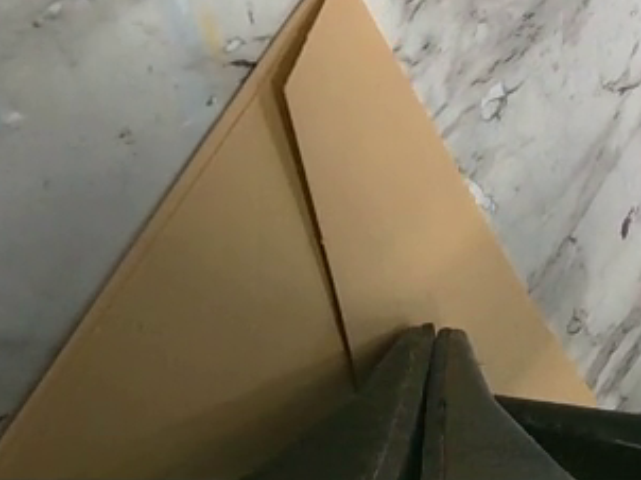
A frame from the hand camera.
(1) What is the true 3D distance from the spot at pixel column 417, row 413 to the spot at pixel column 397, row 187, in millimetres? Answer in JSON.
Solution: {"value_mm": 38}
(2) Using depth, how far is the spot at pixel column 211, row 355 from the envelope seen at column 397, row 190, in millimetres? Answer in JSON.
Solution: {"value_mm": 39}
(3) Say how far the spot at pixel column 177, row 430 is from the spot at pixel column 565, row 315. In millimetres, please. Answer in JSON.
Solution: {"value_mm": 138}
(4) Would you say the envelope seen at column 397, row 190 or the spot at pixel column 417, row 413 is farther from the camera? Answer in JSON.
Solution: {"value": "envelope seen at column 397, row 190"}
